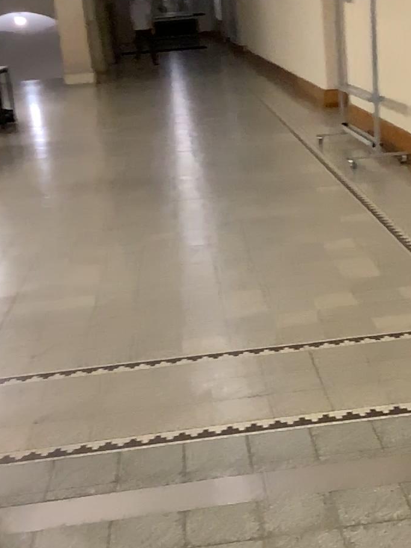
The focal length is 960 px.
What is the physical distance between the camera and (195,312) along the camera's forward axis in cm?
428

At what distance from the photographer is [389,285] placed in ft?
14.3

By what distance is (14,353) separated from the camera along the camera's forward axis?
13.2 feet

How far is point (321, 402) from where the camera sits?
3229 millimetres

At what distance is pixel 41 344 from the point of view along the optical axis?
411 cm

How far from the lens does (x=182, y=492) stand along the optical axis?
8.99 ft

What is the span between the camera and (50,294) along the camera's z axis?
4.78 metres

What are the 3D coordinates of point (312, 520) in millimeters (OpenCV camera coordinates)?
(283, 650, 2524)

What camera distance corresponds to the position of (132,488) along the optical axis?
2.80 meters

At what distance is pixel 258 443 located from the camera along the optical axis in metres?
2.99
